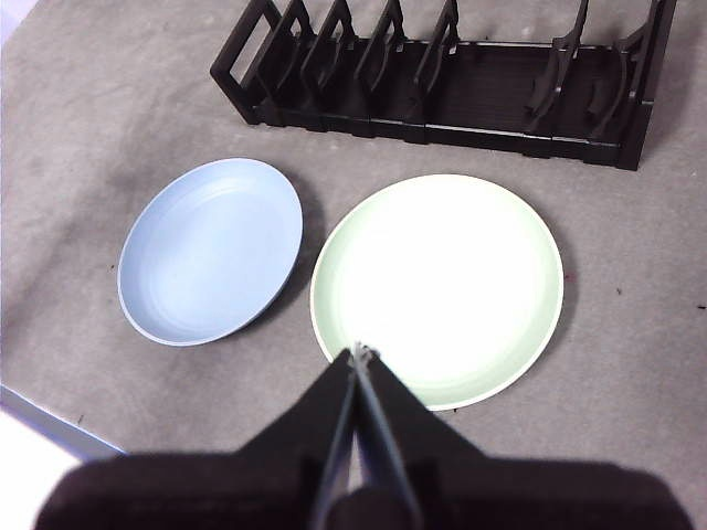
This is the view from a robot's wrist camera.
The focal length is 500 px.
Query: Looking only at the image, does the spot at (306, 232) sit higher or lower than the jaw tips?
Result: higher
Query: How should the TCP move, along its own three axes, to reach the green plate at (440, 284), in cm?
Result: right 6.6 centimetres, down 9.5 centimetres, forward 26.7 centimetres
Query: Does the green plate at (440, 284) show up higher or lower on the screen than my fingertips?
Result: higher
